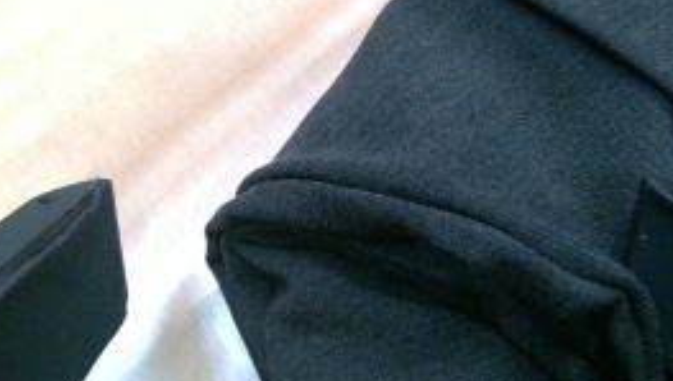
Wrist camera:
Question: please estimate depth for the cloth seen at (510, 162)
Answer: Close to 0.124 meters.

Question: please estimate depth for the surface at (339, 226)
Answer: Close to 0.108 meters.

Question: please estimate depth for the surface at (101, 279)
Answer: Close to 0.081 meters.

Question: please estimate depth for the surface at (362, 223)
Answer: Close to 0.106 meters.

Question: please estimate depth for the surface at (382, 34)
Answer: Close to 0.151 meters.

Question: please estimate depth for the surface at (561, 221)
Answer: Close to 0.117 meters.

